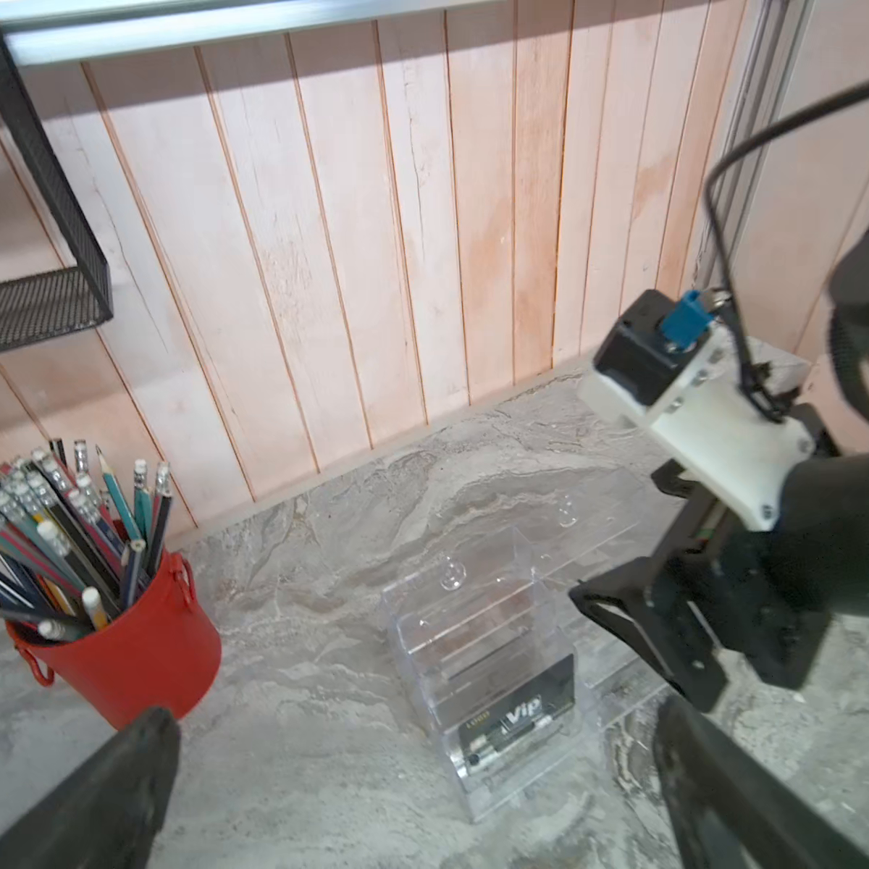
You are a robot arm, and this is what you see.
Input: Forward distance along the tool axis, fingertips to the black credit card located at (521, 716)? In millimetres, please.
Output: 143 mm
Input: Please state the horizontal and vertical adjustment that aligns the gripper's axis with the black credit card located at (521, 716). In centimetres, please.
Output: 7 cm right and 20 cm down
